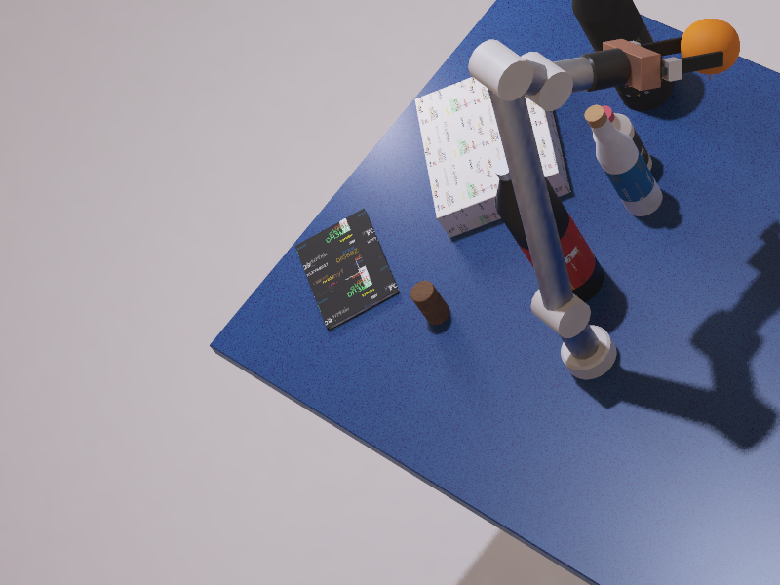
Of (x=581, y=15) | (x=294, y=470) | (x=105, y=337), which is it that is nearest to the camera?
(x=581, y=15)

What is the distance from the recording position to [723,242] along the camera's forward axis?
3934 millimetres

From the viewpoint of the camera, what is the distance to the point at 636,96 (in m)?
4.105

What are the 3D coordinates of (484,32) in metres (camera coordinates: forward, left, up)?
(4.369, -0.157, 0.434)

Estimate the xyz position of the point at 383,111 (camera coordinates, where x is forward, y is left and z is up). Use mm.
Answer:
(5647, 14, 391)

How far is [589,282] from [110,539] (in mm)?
1688

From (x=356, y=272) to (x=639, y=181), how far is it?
504mm

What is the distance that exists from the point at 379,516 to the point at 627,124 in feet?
4.368

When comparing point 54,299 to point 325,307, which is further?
point 54,299

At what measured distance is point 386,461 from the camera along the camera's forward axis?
5131 millimetres

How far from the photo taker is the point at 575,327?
3.799 meters

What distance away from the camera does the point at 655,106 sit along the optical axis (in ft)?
13.545

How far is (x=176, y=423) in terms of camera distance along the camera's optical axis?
5.401 m

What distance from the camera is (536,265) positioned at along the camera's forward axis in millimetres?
3721

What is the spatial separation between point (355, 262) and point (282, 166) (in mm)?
1513

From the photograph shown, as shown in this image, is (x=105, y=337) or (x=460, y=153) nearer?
(x=460, y=153)

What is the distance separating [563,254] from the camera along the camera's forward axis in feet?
12.219
